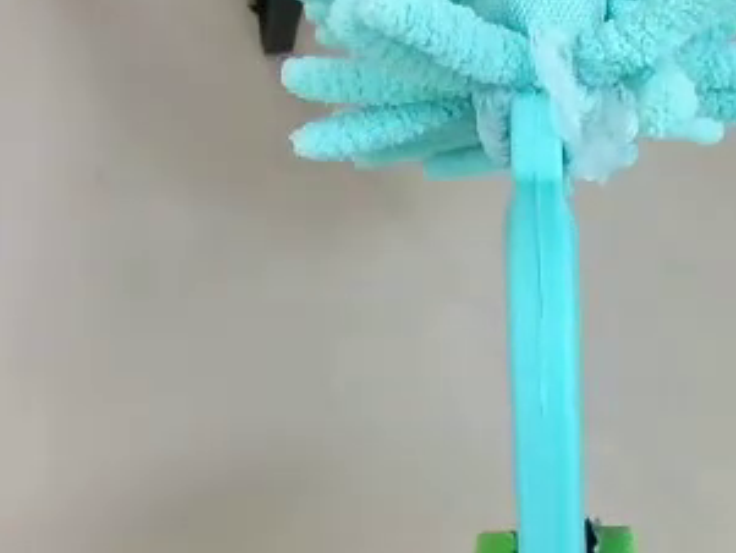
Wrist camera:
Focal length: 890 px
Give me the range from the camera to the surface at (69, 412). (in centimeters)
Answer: 32.1
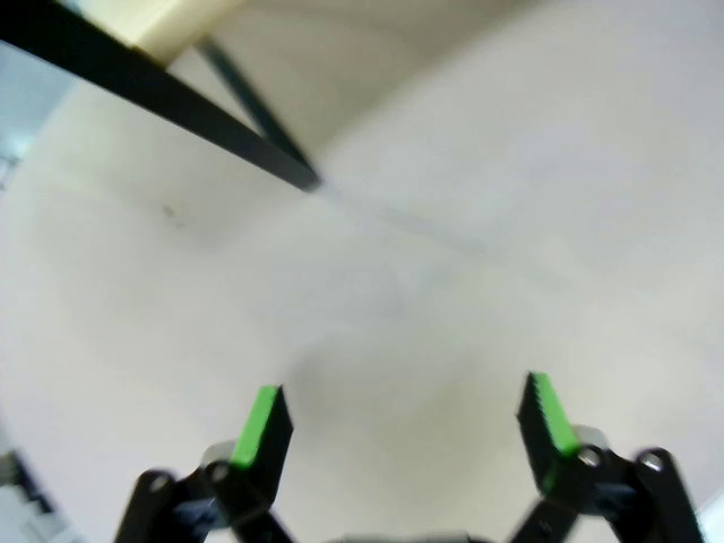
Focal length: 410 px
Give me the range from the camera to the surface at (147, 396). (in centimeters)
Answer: 25.1
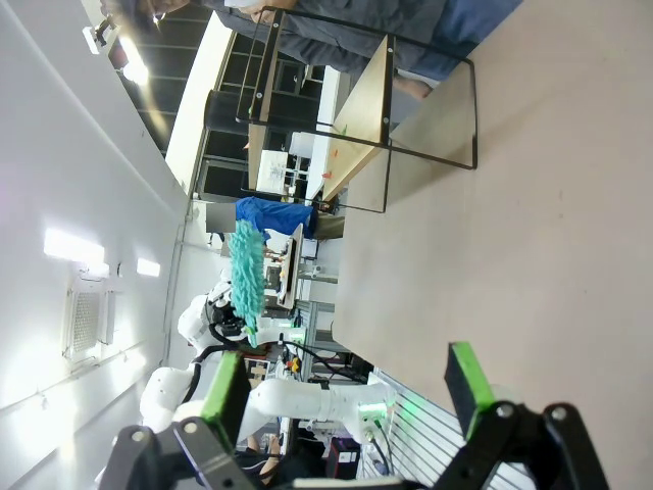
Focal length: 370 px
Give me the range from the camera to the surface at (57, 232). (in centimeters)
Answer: 215.4
